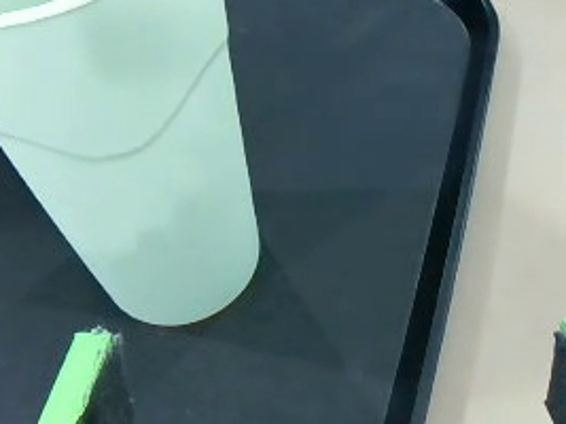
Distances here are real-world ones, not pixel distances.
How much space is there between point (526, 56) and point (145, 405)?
241mm

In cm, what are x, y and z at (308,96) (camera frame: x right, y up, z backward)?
(1.2, 5.4, -35.9)

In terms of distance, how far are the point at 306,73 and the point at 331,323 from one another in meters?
0.136

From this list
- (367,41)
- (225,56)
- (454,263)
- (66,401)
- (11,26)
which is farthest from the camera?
(367,41)

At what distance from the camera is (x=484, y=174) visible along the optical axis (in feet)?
1.051

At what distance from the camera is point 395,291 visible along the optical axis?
291 millimetres

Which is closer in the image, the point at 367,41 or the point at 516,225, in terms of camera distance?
the point at 516,225

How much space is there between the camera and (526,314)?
27.9cm

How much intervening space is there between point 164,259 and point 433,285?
0.100 metres

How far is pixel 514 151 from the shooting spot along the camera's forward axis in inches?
12.84

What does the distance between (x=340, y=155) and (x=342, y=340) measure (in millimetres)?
89

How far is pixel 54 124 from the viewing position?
0.187m

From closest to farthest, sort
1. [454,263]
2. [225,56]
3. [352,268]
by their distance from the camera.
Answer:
[225,56] < [454,263] < [352,268]

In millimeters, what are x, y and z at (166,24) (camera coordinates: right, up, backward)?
(-29, 45, -181)

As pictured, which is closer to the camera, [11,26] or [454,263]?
[11,26]

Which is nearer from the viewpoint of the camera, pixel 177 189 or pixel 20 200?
pixel 177 189

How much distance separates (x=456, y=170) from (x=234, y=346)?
0.383ft

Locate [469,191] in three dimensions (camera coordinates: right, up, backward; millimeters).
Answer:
(74, 7, -297)

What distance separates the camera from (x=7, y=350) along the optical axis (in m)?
0.298

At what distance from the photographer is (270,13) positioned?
39.8 cm

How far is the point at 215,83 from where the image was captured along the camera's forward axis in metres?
0.216

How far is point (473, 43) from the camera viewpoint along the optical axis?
36.3 centimetres

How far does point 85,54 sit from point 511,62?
0.812 ft
